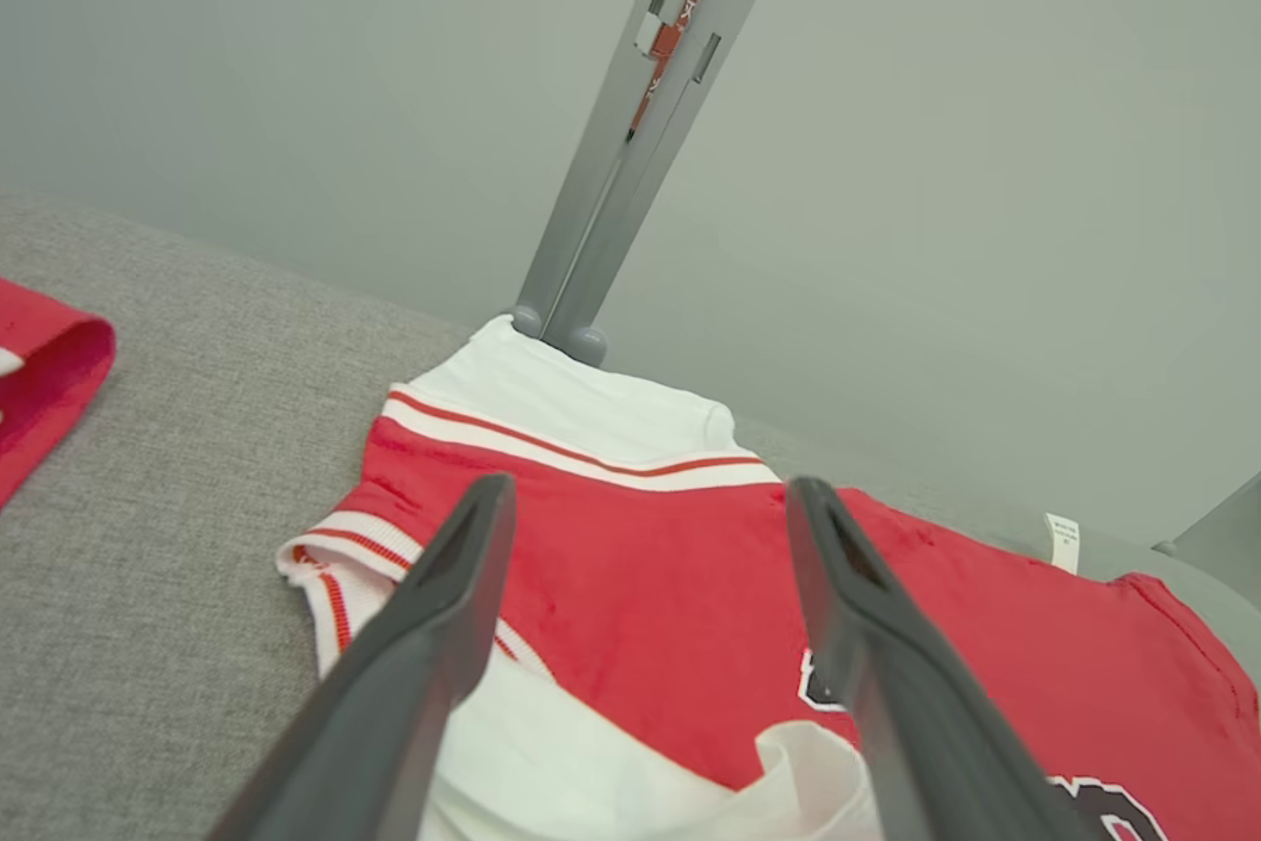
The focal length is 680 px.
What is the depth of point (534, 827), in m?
0.135
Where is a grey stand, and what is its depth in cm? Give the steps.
Location: (612, 174)
Opposite edges: (583, 134), (667, 170)
Apparent span = √((667 − 583)² + (170 − 134)²) = 91 px
Actual span ≈ 7.2 cm
Distance from the camera = focal length × actual span / apparent span = 680 × 7.2 / 91 = 53.8 cm
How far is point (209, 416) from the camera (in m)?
0.192
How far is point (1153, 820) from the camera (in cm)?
23.7
